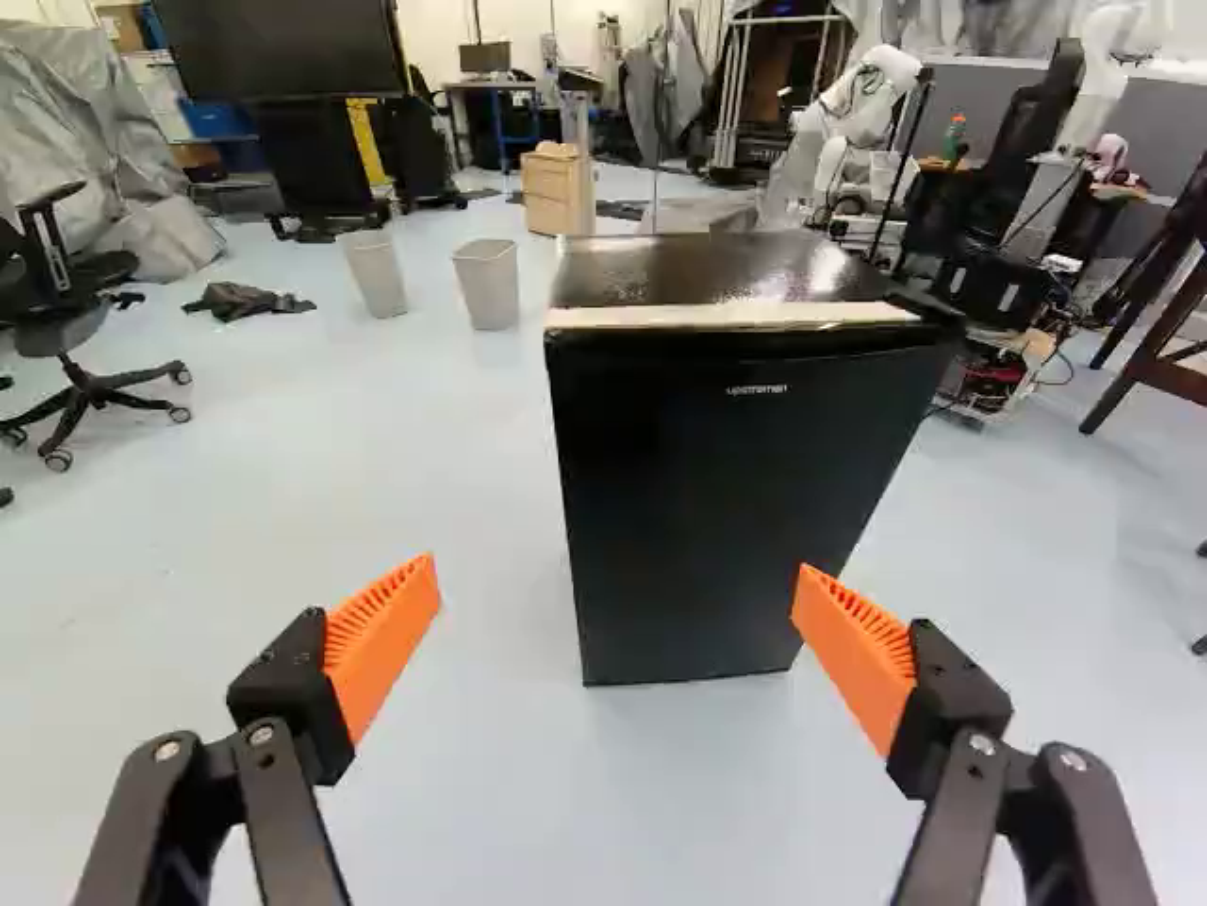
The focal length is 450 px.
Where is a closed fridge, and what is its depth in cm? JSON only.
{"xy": [728, 470], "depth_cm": 59.1}
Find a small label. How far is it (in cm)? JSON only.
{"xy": [757, 391], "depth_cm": 51.4}
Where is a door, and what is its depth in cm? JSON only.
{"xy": [696, 567], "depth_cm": 72.3}
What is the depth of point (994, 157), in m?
2.019
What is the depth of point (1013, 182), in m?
1.941
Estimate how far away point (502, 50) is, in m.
4.987
